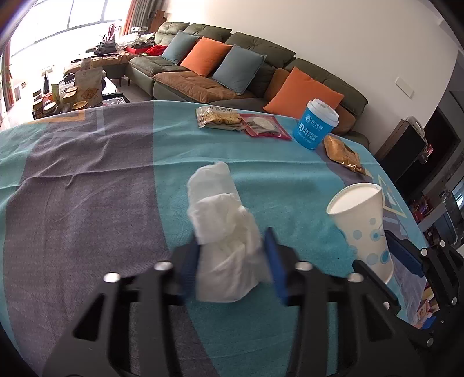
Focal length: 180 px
**A helper must lay a rope straight from the camera to one object. Which requires the shortest rope, the crumpled white tissue or the red-edged wrapper?**
the crumpled white tissue

**Measuring horizontal pixel position from the image's left edge, is the crumpled white tissue nearer to that edge than the blue lidded cup?**
yes

**To reach the cracker packet seen at (219, 117) starting at the blue lidded cup, which would be the wrong way to move in the image, right or left?**
right

**To touch the red-edged wrapper, would the camera have to travel farther than the crumpled white tissue is from it?**
yes

**In top-left-origin pixel coordinates, is the y of the cracker packet seen at (219, 117) minus the y of the crumpled white tissue negative or positive?**
negative

